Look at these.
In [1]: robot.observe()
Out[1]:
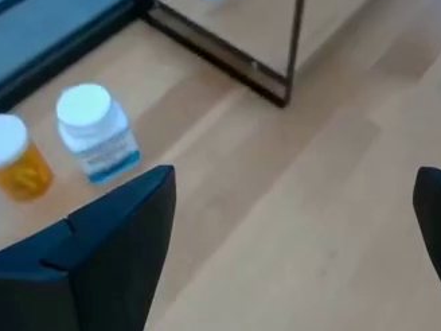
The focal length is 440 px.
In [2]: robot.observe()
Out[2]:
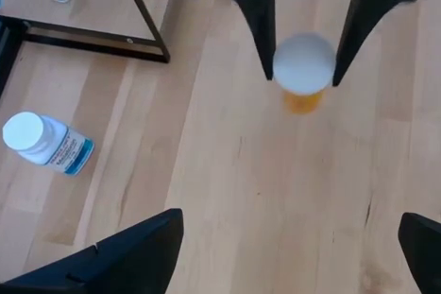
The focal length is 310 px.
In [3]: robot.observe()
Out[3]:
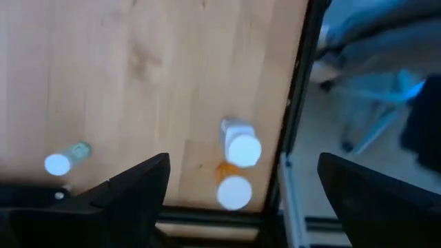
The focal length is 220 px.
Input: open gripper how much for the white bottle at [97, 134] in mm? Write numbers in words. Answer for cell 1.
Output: forty-nine millimetres
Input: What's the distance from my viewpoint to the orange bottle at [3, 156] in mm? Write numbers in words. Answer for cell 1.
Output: three hundred eight millimetres
